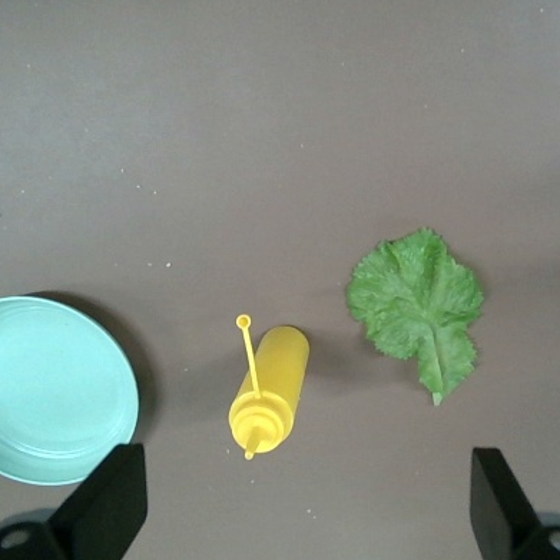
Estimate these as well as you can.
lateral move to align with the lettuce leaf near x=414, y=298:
right by 7.3 cm
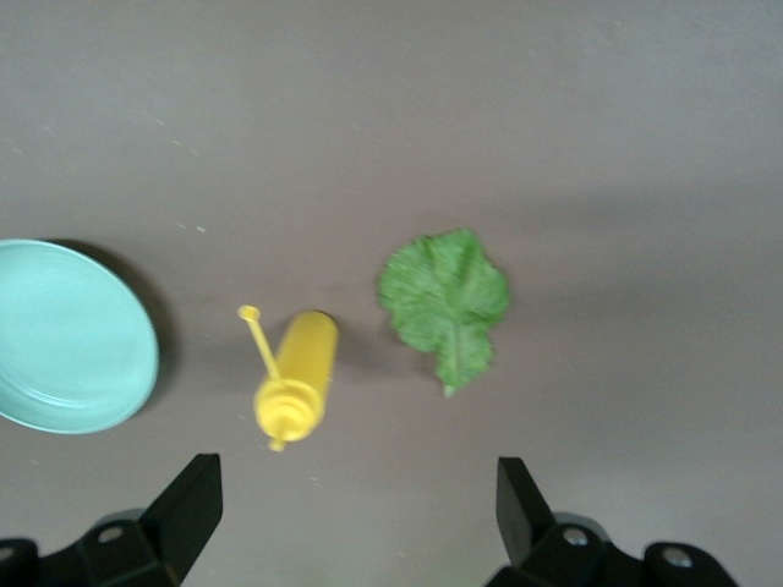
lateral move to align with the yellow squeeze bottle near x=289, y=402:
left by 6.0 cm
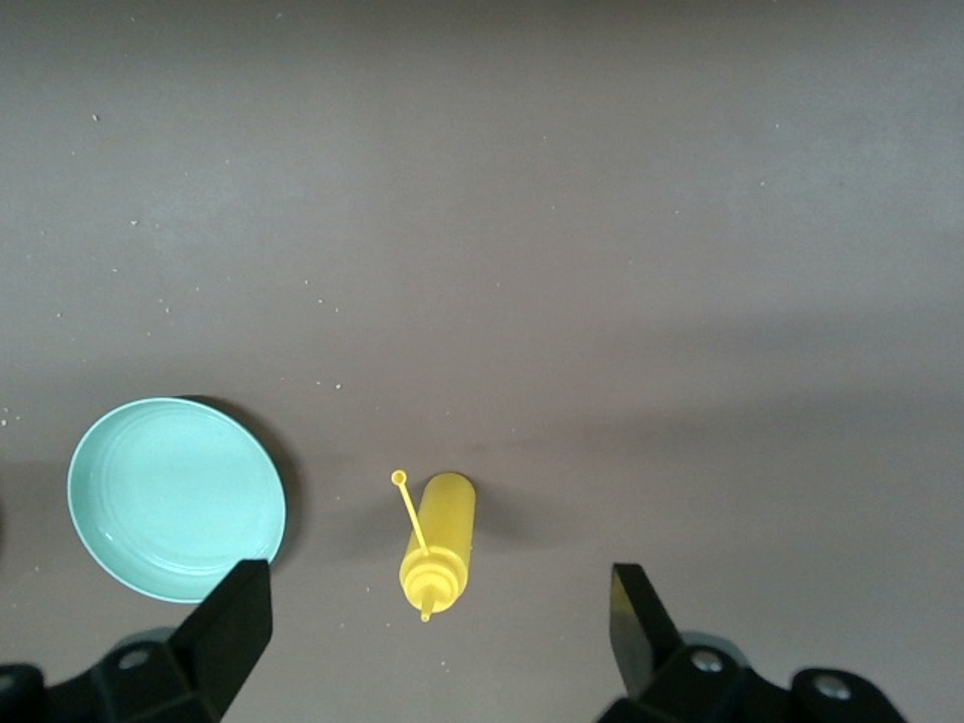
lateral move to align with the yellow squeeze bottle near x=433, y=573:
left by 2.2 cm
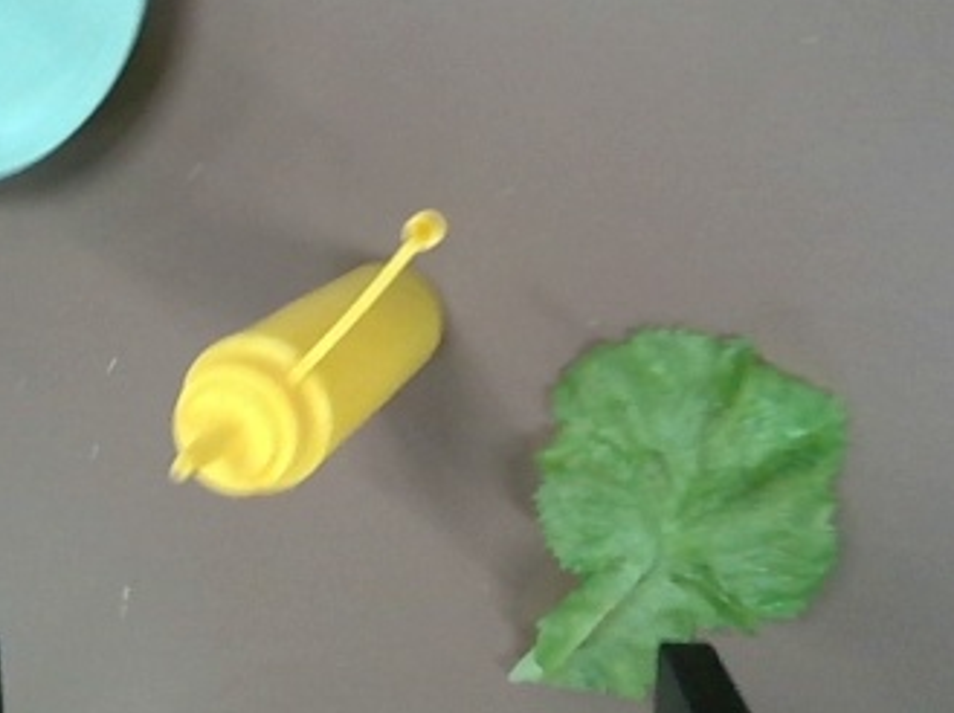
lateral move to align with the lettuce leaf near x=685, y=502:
right by 11.7 cm
